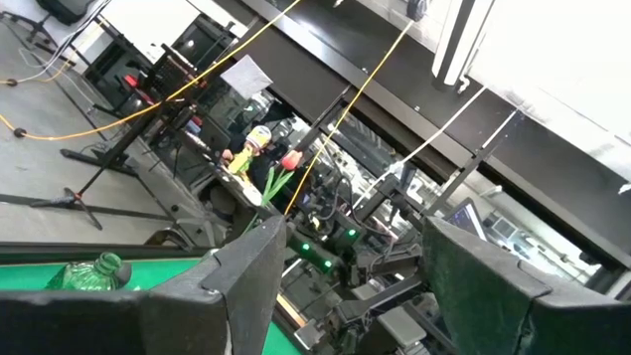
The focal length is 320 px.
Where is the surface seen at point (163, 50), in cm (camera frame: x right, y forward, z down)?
(-114.5, 242.3, -95.8)

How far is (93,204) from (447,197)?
3136mm

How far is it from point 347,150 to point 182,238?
3030 millimetres

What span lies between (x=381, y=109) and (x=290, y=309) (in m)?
2.93

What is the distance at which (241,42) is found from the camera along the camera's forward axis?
3.76 meters

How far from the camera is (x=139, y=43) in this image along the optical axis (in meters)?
4.08

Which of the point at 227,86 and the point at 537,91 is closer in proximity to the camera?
the point at 537,91

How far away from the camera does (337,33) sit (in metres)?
3.64

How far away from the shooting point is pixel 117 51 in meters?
4.27

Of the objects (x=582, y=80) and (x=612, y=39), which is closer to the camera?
(x=612, y=39)

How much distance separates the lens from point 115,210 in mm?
2390

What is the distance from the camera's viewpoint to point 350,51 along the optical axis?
3.59 metres

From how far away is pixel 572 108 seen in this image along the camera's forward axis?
2.79 meters

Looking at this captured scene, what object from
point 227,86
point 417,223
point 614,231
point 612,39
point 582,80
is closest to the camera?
point 417,223

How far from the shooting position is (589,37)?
2195mm

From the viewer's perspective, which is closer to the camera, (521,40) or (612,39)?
(612,39)

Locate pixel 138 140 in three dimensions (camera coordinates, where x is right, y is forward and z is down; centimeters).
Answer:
(-208.4, 379.1, -43.3)

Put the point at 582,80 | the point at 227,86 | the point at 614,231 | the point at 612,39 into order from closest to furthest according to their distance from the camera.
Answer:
the point at 612,39 → the point at 582,80 → the point at 614,231 → the point at 227,86

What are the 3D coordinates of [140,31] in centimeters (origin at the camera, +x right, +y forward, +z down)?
(-223.4, 410.7, -186.5)

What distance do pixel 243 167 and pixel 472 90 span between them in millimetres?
2481

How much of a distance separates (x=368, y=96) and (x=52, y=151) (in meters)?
2.86

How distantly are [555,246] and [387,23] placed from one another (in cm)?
290.5

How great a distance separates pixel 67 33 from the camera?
14.167 feet
